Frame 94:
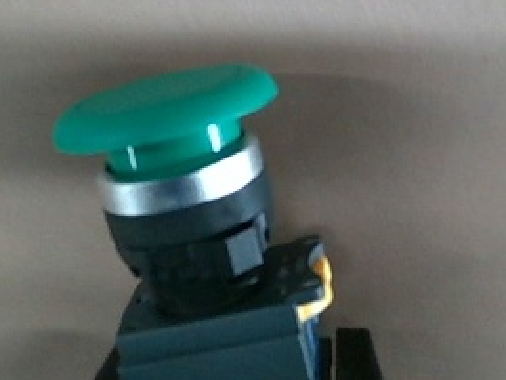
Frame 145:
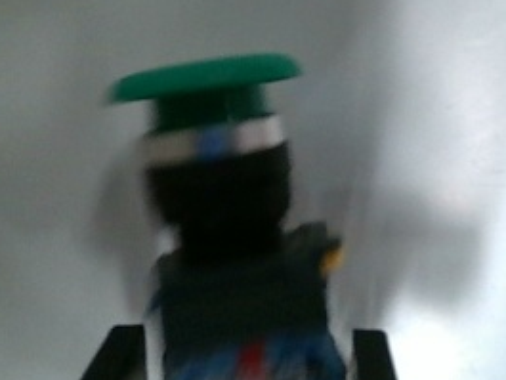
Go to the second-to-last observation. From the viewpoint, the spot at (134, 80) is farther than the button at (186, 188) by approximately 2.3 centimetres.
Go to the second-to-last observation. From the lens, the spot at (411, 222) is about 16.1 centimetres away.
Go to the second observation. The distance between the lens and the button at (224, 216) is 15.3 centimetres.
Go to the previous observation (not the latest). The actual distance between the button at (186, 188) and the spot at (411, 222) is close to 6.0 centimetres.
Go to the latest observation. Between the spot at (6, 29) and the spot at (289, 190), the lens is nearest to the spot at (289, 190).
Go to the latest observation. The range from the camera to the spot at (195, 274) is 15.3 centimetres.
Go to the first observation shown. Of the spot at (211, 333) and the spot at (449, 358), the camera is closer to the spot at (211, 333).
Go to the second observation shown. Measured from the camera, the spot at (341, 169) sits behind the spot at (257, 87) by 4.1 centimetres.
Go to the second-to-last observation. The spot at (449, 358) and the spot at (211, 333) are 6.8 centimetres apart.
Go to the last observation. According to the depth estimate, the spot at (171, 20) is 18.1 centimetres from the camera.
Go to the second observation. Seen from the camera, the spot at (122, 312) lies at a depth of 19.7 centimetres.
